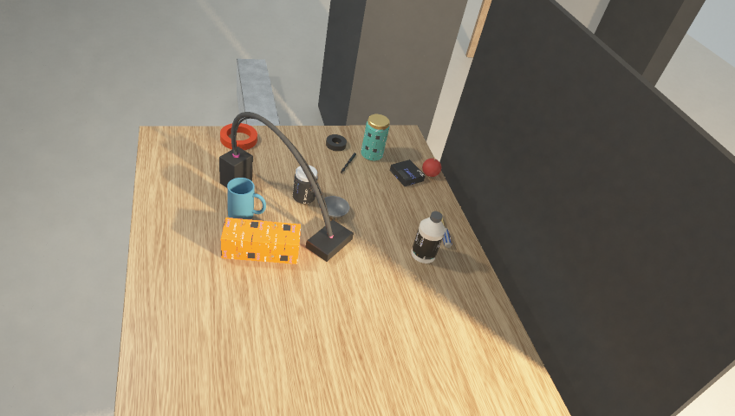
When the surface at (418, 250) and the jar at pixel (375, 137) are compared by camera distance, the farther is the jar at pixel (375, 137).
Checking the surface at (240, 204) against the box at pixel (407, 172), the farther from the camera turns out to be the box at pixel (407, 172).
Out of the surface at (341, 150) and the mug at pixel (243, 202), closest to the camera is the mug at pixel (243, 202).
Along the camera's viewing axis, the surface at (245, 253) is 1.34 metres out.
